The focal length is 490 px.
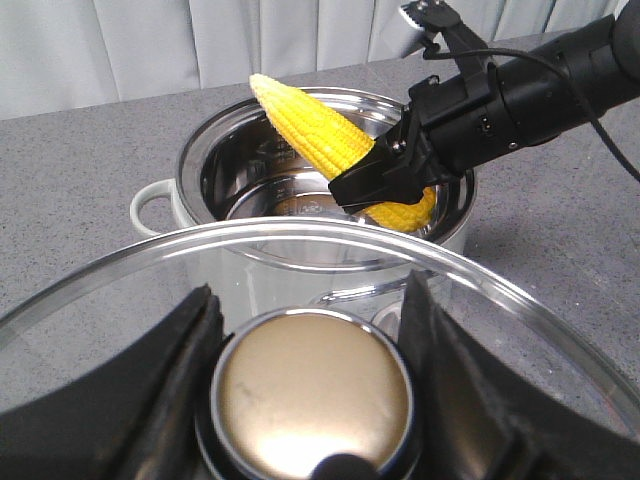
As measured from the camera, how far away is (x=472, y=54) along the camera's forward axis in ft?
1.002

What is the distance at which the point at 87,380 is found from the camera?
0.247ft

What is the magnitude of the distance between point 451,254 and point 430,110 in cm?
15.6

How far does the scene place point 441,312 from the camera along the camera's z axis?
0.104 meters

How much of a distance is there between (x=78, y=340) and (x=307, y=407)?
0.386m

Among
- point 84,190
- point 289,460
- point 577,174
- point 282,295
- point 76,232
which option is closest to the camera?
point 289,460

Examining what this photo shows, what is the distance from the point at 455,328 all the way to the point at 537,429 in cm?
3.1

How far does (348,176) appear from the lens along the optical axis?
36.6cm

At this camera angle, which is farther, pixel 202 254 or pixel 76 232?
pixel 76 232

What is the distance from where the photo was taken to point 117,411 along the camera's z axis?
6.7 cm

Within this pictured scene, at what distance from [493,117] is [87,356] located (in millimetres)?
357

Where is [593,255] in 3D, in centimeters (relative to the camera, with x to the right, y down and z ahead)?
(28.3, 3.9, 51.3)

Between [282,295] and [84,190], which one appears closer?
[282,295]

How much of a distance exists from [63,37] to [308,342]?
2.189 feet

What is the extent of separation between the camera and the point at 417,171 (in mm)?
321

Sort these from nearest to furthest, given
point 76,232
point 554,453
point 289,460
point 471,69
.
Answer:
point 554,453, point 289,460, point 471,69, point 76,232

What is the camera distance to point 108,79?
68.2 cm

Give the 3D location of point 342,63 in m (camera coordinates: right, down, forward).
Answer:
(0.036, -0.257, 0.819)

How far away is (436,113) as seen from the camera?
1.058 ft

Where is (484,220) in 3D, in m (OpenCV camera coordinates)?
(0.182, 0.003, 0.548)

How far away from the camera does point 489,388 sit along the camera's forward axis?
7.6cm

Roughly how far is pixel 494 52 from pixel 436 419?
269 millimetres

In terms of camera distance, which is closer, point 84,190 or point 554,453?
point 554,453
